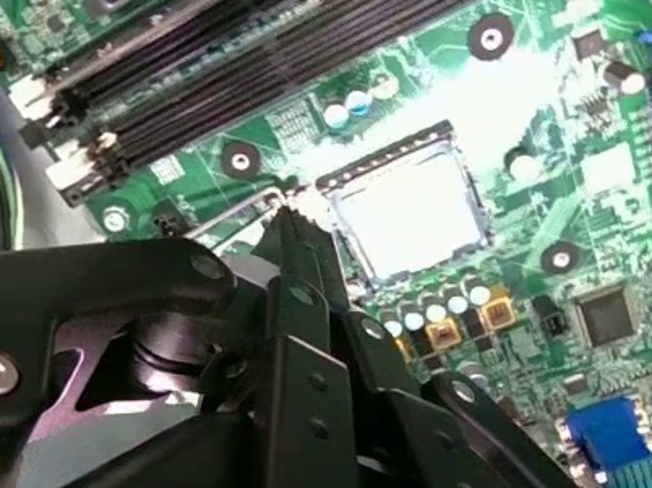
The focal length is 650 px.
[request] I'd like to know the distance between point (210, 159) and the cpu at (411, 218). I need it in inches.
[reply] ~2.4 inches
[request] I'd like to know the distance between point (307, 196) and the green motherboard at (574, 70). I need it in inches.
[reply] ~3.1 inches
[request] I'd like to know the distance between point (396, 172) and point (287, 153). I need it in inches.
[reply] ~1.3 inches
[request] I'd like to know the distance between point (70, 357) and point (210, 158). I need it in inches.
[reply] ~4.2 inches
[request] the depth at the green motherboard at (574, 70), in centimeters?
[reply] ~18.5 centimeters
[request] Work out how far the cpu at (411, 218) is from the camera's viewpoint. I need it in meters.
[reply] ~0.196 meters
